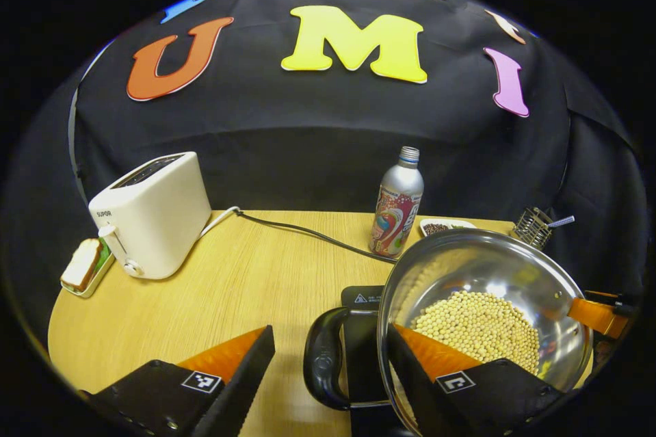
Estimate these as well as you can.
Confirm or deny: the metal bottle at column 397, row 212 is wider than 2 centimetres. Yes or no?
Yes.
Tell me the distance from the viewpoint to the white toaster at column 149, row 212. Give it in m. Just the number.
0.206
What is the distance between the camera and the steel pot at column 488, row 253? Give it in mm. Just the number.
221
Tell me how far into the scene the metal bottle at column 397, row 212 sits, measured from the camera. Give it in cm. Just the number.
28.6
